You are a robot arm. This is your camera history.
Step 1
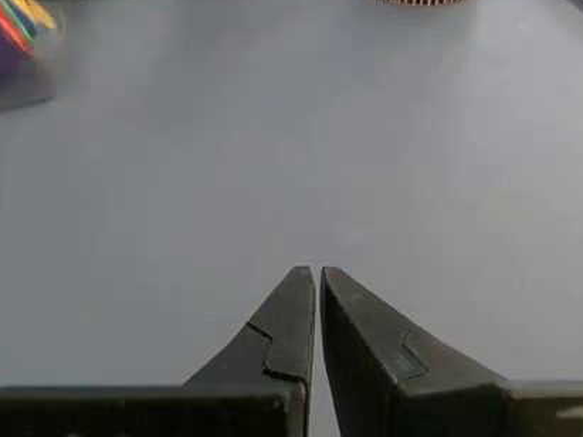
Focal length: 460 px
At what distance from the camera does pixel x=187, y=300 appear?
Pixel x=187, y=300 sits 25.1cm from the camera.
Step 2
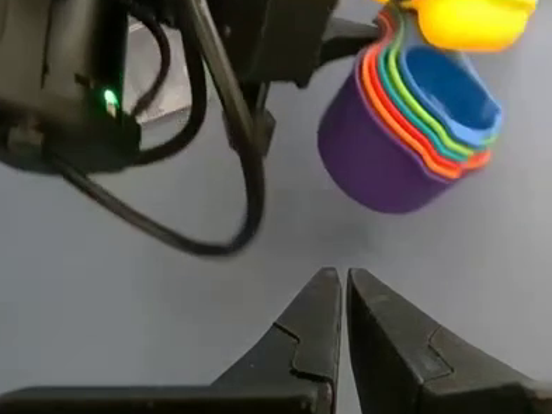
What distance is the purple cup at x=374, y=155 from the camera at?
Along the camera's viewing axis, the purple cup at x=374, y=155 is 21.2cm out.
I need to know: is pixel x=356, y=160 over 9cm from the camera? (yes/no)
Yes.
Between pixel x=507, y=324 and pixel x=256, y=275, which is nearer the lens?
Between pixel x=507, y=324 and pixel x=256, y=275, the nearer to the camera turns out to be pixel x=507, y=324.
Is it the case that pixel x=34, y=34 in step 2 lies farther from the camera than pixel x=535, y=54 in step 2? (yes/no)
No.
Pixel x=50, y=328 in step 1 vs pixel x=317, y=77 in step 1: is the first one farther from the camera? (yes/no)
No.
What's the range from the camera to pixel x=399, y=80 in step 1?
The z-distance from the camera to pixel x=399, y=80 in step 1 is 37.4cm.
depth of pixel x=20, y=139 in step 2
Pixel x=20, y=139 in step 2 sits 15.1cm from the camera.
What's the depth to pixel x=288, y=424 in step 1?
The range from the camera to pixel x=288, y=424 in step 1 is 3.6cm.
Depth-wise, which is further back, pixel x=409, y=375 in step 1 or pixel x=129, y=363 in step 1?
Of pixel x=409, y=375 in step 1 and pixel x=129, y=363 in step 1, the one sitting further away is pixel x=129, y=363 in step 1.
